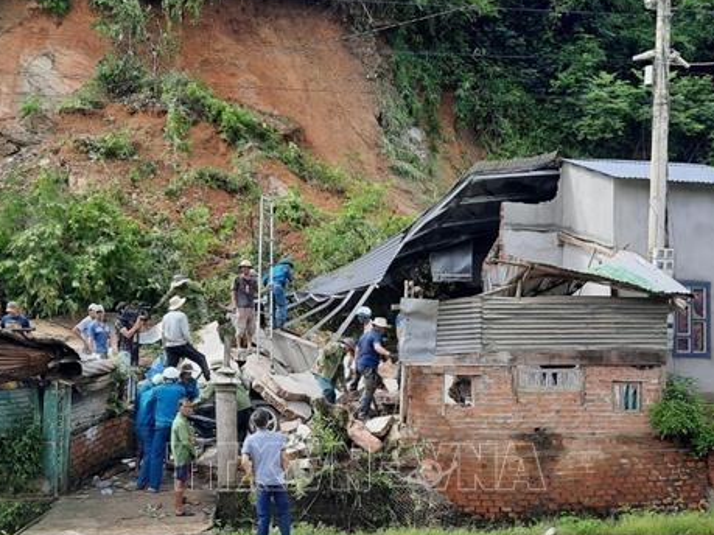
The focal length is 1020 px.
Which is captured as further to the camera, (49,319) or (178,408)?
(49,319)

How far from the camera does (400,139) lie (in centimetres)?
2909

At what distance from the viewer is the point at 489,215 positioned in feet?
55.9

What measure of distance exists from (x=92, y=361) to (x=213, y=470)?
7.27ft

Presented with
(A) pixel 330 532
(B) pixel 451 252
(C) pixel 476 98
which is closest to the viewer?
(A) pixel 330 532

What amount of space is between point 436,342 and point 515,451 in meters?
1.69

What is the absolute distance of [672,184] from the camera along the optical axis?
1491 centimetres

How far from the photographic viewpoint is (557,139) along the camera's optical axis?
31234 millimetres

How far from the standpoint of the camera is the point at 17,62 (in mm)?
25656

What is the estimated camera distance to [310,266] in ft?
72.0

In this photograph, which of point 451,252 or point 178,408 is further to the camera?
point 451,252

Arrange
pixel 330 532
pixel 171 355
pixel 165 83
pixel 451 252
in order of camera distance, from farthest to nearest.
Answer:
pixel 165 83 > pixel 451 252 > pixel 171 355 > pixel 330 532

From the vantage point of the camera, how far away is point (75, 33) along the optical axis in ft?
87.2

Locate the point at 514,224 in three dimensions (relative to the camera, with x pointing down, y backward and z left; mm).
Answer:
(-681, -16328, -2503)

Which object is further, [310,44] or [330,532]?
[310,44]

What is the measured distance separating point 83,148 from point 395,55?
10389 millimetres

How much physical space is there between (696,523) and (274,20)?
20772 millimetres

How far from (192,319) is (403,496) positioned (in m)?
7.99

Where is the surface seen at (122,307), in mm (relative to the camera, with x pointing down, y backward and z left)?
(675, -17422, 3994)

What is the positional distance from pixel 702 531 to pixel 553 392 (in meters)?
2.32

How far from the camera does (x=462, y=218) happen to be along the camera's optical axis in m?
16.9

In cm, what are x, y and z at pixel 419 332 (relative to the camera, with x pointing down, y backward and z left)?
(82, -1309, -79)

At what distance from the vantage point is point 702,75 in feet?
103
